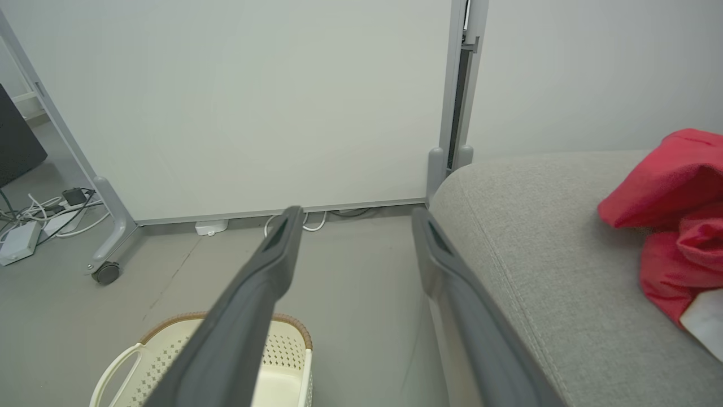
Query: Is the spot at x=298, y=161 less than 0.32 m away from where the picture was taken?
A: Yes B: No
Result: B
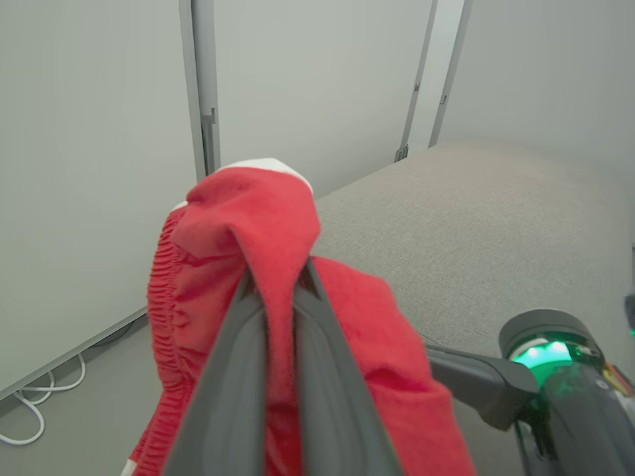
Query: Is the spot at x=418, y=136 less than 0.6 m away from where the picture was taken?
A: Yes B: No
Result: B
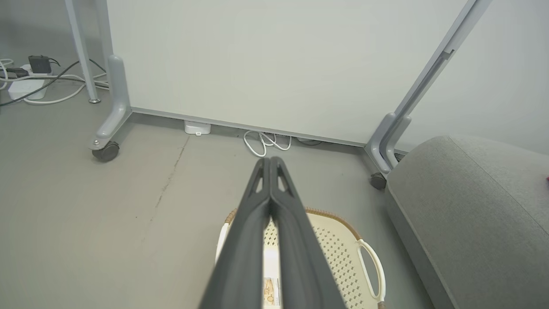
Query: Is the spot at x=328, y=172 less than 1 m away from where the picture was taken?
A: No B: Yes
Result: B
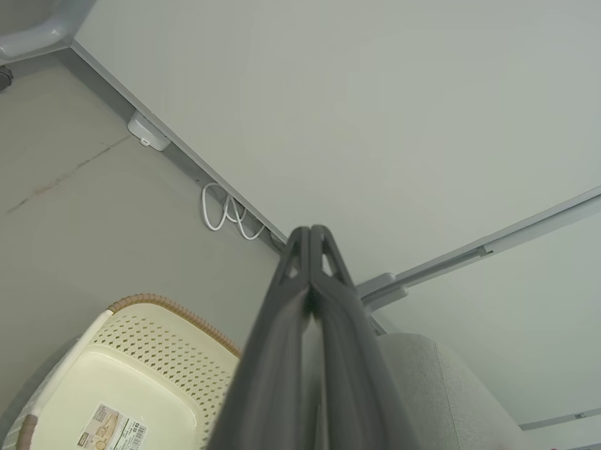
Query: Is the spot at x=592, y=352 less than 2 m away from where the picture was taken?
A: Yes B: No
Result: A
